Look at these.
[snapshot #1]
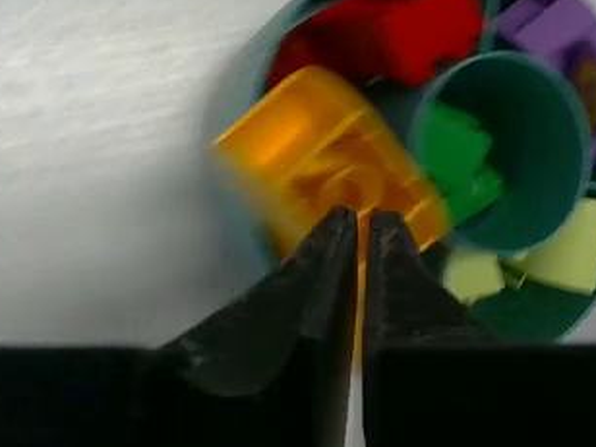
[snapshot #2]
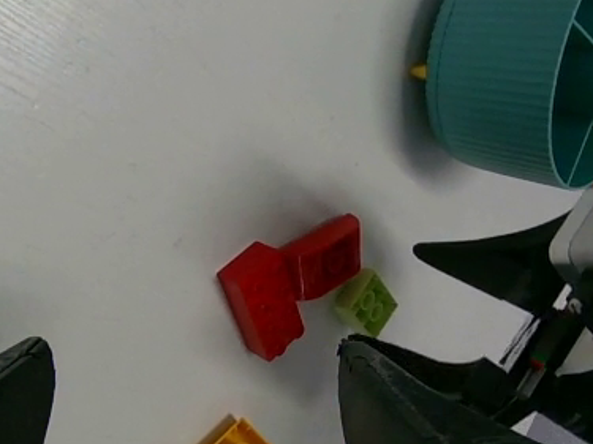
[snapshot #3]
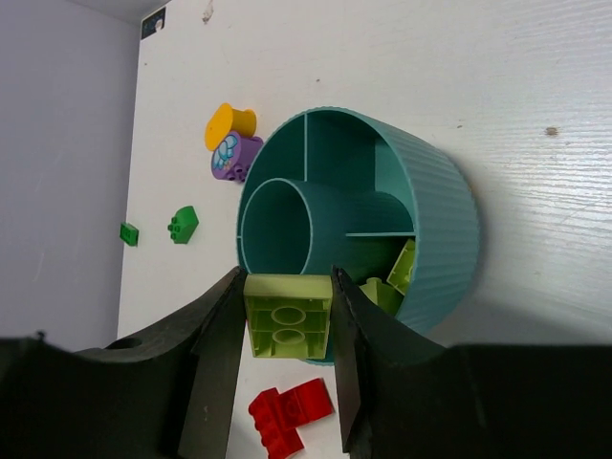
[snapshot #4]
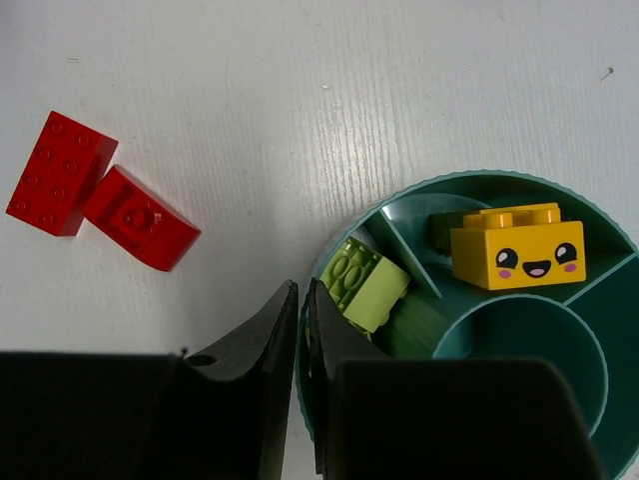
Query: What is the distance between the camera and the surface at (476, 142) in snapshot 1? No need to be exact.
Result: 23 cm
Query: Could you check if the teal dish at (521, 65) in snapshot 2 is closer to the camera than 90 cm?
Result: yes
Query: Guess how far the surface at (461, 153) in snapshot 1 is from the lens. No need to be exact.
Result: 23 cm
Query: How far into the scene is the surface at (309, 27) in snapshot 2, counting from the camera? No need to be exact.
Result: 34 cm
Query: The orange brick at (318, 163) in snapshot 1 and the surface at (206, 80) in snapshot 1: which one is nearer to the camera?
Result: the orange brick at (318, 163) in snapshot 1
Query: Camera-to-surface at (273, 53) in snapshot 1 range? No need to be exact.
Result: 23 cm
